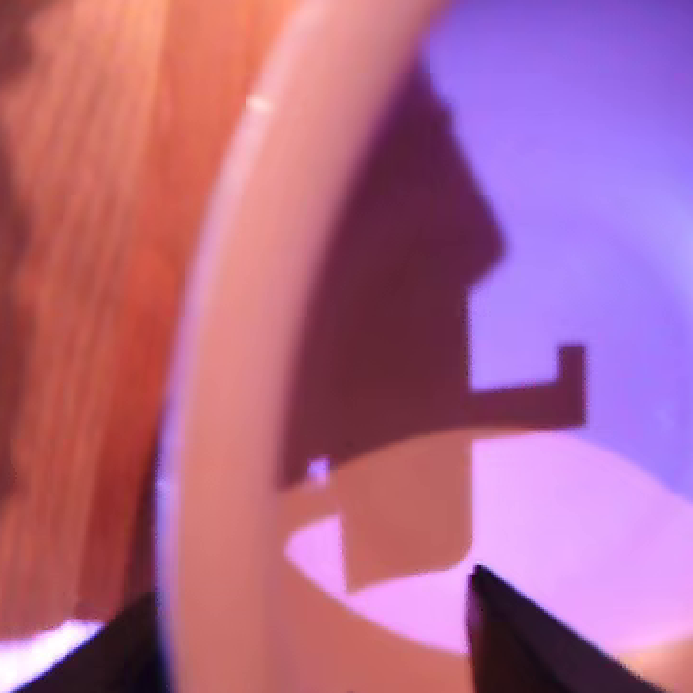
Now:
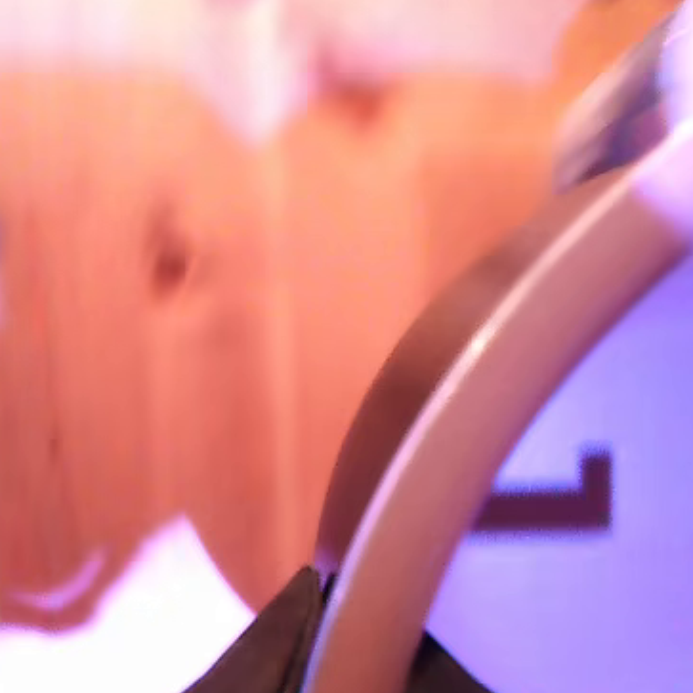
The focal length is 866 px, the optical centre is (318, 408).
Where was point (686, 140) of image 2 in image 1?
moved
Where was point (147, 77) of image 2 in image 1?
out of view
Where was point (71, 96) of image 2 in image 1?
out of view
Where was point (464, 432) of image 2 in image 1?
moved
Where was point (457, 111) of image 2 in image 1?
out of view
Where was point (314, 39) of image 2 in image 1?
out of view
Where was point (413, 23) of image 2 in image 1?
out of view
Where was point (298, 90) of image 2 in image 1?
out of view
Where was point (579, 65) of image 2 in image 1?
out of view
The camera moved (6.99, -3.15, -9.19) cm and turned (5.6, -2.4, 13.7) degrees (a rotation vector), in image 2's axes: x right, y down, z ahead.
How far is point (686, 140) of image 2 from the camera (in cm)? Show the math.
In image 1: it moved, so can't triangulate
Depth ≈ 7.6 cm
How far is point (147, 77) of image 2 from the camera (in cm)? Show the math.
In image 1: out of view, so can't triangulate
Depth ≈ 28.9 cm
